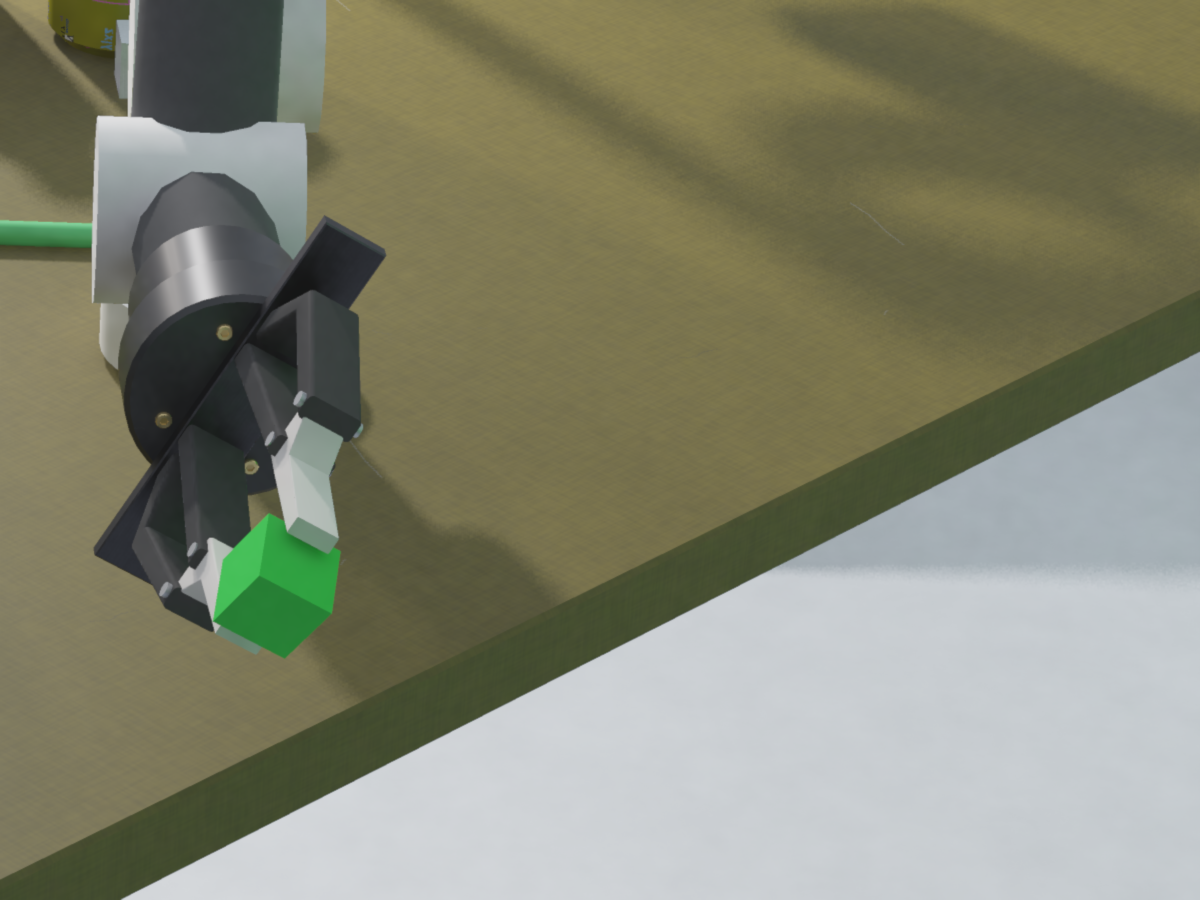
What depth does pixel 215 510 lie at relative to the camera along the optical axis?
1.39 metres

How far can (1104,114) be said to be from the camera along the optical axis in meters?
2.02

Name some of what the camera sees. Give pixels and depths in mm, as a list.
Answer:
- block [275,588]: 1310 mm

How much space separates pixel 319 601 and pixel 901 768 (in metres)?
1.89

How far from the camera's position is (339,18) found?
2.05 meters

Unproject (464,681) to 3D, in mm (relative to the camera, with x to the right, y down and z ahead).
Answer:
(-45, 77, 1576)

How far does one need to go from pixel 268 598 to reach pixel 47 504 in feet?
1.12

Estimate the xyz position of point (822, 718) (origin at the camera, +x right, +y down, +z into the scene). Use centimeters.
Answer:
(15.1, 18.3, 322.5)

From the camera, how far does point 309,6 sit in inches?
65.71

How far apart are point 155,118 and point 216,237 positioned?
0.09 m

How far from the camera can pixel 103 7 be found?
1972 mm

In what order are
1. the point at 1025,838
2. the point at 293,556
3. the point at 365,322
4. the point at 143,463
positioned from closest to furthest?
1. the point at 293,556
2. the point at 143,463
3. the point at 365,322
4. the point at 1025,838

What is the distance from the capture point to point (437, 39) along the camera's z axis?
203.6cm

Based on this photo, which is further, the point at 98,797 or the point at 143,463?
the point at 143,463

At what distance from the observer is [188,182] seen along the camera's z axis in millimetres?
1519

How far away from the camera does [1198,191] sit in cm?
196.0

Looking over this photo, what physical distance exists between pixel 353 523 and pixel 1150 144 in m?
0.50

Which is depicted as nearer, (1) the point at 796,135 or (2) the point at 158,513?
(2) the point at 158,513
